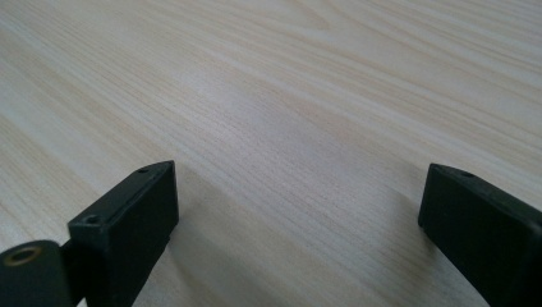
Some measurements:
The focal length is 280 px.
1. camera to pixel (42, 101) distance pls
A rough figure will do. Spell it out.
thirteen centimetres
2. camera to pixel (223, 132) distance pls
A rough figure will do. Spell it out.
twelve centimetres
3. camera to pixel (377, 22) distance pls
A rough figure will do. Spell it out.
fifteen centimetres
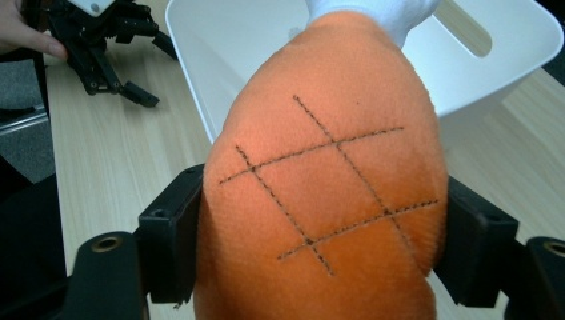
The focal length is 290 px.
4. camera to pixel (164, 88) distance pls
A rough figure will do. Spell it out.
thirty-eight centimetres
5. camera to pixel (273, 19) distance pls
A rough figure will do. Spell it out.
thirty-one centimetres
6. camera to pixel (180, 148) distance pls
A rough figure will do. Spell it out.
thirty-four centimetres
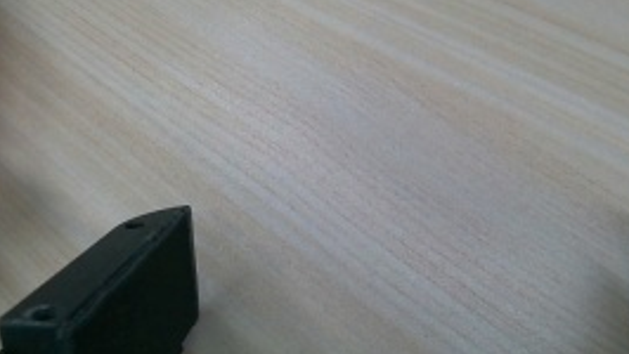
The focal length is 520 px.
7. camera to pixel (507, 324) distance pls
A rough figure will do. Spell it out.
ten centimetres
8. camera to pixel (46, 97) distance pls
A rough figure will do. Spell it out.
thirteen centimetres
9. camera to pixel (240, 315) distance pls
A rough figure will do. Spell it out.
ten centimetres
